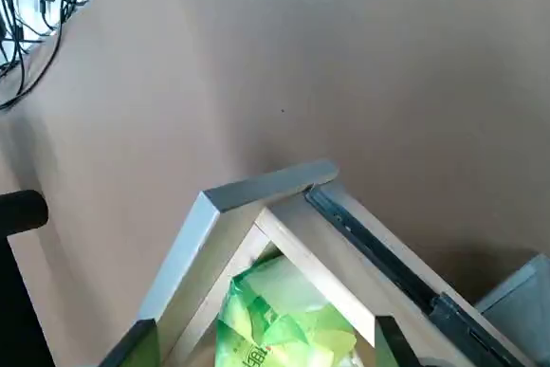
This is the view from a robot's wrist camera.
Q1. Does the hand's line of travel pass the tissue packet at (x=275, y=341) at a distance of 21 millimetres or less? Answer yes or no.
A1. No.

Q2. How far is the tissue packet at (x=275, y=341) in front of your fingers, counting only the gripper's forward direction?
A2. Approx. 5.6 centimetres.

